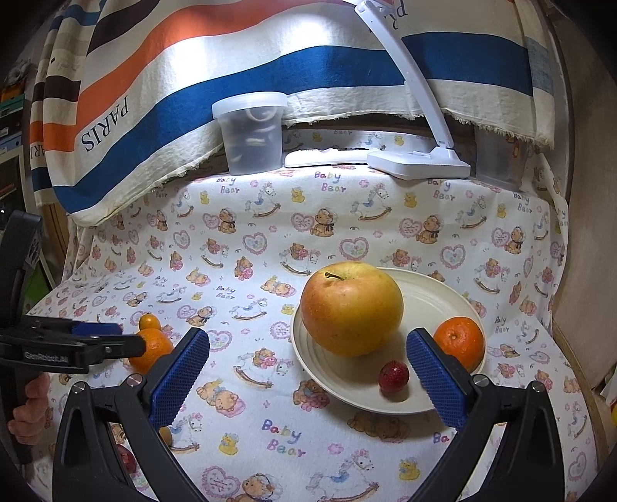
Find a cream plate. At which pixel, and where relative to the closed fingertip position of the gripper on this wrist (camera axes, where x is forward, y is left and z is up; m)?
[436,289], offset (0.127, -0.154, 0.002)

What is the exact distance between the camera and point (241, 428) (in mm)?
144

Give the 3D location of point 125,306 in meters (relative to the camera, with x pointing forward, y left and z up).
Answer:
(0.274, 0.276, -0.070)

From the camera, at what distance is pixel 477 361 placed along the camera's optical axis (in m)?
0.152

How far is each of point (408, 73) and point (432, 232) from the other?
0.199 meters

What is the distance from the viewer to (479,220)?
0.781ft

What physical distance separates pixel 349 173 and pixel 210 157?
222mm

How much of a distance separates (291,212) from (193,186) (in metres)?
0.150

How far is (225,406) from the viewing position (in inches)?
6.36

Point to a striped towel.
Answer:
(193, 70)

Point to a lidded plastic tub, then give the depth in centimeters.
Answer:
[252,133], 26.2 centimeters

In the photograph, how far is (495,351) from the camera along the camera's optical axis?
0.207 meters

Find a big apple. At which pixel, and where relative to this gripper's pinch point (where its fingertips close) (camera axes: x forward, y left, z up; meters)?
(352, 309), offset (0.036, -0.030, 0.002)

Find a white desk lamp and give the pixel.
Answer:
(418, 159)

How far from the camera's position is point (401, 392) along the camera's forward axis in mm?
162

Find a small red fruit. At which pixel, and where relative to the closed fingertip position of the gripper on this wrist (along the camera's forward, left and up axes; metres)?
[393, 377], offset (0.027, -0.063, -0.052)

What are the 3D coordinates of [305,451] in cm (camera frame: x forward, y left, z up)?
(12.9, 0.2, -13.6)

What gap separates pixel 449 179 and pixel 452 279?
12.8cm

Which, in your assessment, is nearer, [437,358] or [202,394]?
[437,358]

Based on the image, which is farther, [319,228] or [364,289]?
[319,228]

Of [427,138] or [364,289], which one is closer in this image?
[364,289]

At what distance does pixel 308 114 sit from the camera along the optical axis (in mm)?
279

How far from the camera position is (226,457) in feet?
0.394
